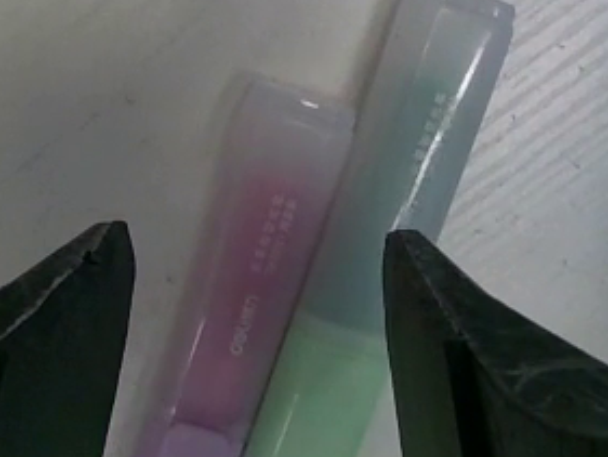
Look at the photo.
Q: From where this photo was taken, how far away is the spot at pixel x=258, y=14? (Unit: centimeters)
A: About 16.7 cm from the camera.
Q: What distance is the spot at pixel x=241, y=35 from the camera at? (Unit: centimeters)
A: Roughly 16.9 cm.
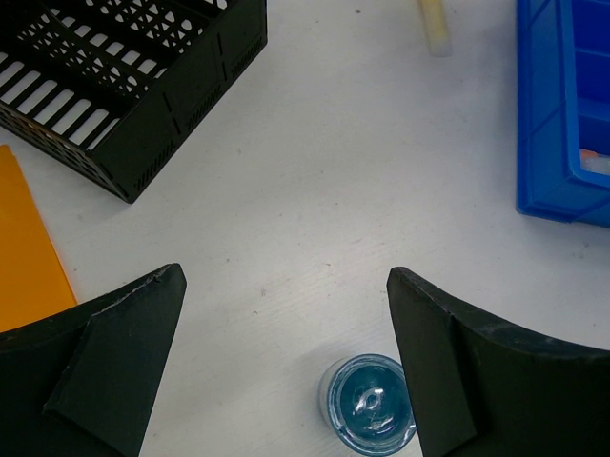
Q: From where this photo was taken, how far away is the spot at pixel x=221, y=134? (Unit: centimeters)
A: About 39.7 cm from the camera.
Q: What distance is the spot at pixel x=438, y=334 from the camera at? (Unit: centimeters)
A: Roughly 9.5 cm.
